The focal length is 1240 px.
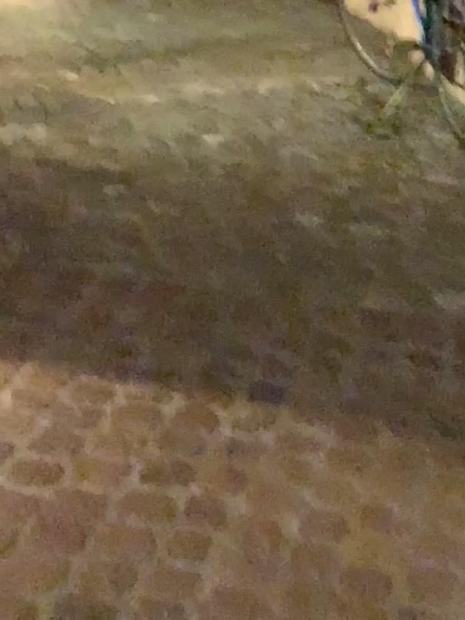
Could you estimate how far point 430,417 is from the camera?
2.55 metres

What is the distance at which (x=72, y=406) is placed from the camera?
2.51m

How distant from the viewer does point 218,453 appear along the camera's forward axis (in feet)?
7.81

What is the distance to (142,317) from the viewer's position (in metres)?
2.92

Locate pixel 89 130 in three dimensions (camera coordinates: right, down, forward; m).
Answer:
(-0.50, -0.63, 4.51)

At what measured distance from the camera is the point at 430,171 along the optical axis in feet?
14.0

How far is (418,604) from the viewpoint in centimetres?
199

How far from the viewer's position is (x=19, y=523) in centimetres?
213

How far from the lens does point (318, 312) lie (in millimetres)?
3008

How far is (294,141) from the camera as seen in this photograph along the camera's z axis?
4.55 metres
